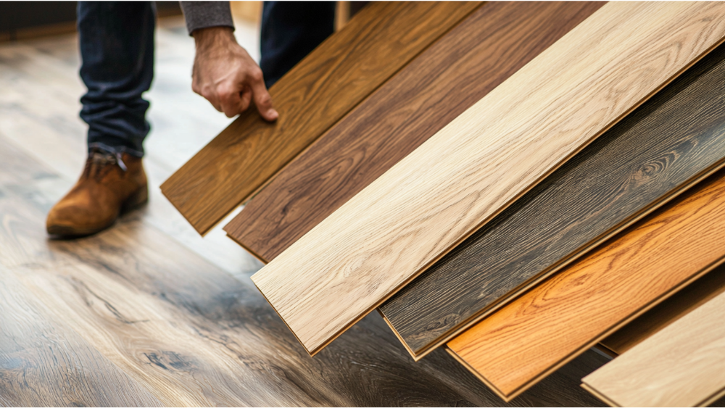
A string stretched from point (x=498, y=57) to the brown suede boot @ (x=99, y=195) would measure 3.0 feet.
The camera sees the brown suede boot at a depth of 5.9 feet.
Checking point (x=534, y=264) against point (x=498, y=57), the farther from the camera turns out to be point (x=498, y=57).
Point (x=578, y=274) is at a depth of 4.1 feet.
